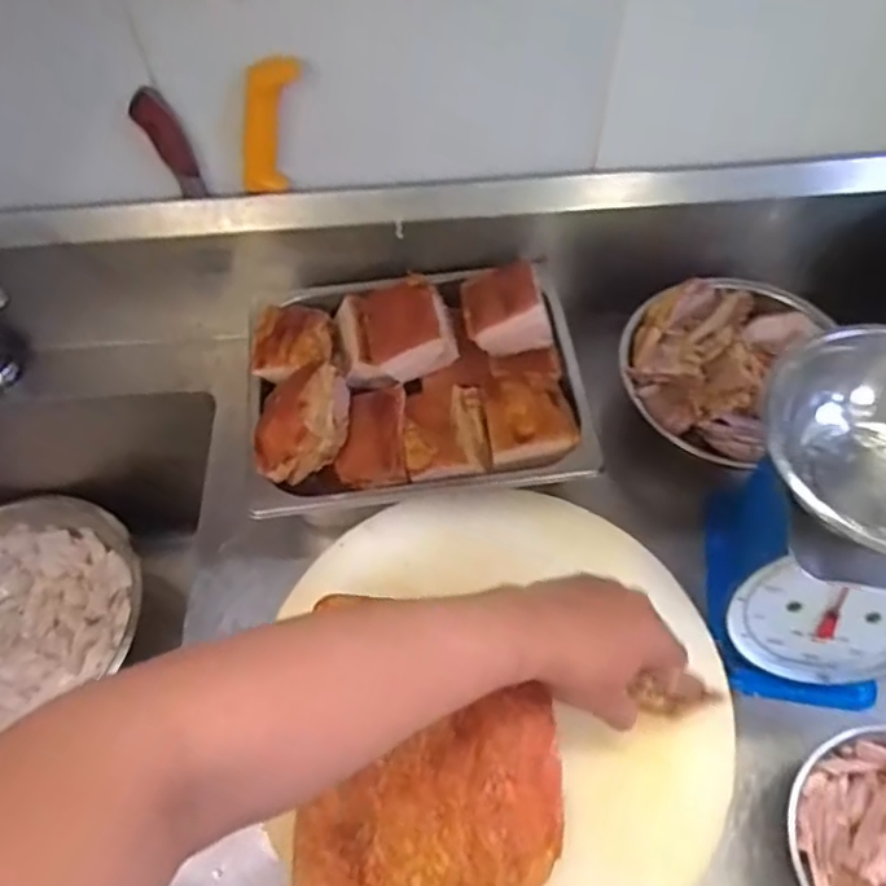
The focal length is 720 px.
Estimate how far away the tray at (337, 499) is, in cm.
68.6
